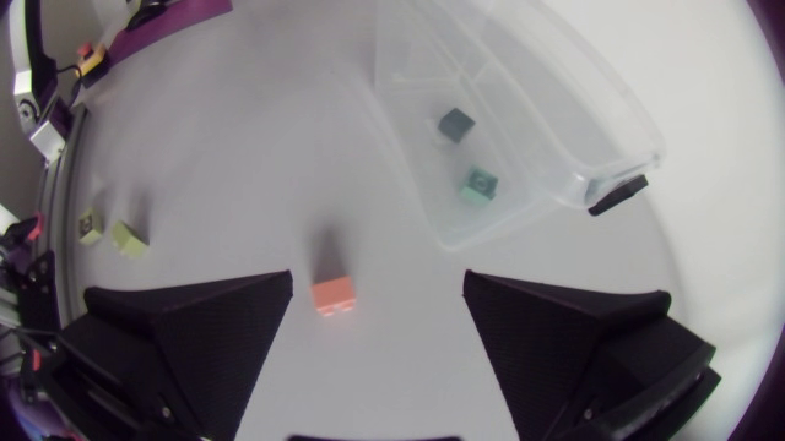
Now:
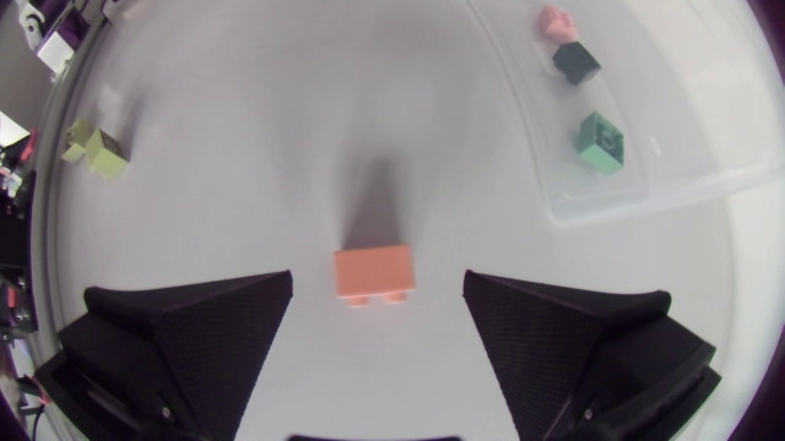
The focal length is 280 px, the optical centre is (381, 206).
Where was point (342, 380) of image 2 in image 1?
[327, 365]
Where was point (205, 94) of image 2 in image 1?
[202, 192]
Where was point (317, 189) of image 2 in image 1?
[291, 251]
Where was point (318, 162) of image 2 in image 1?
[289, 234]
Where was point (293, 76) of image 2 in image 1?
[263, 177]
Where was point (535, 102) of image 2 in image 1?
[426, 168]
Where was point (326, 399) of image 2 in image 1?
[320, 381]
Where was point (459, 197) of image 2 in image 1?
[377, 243]
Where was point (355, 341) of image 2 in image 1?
[330, 338]
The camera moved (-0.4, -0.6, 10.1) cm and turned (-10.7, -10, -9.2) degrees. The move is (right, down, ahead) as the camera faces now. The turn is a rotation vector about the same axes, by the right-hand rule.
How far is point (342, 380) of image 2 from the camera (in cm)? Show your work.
Same point in image 1: (327, 365)
Lens distortion: too large to triangulate
Estimated depth ≈ 12.5 cm
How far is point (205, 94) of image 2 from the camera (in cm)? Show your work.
Same point in image 1: (202, 192)
Lens distortion: too large to triangulate
Estimated depth ≈ 16.1 cm
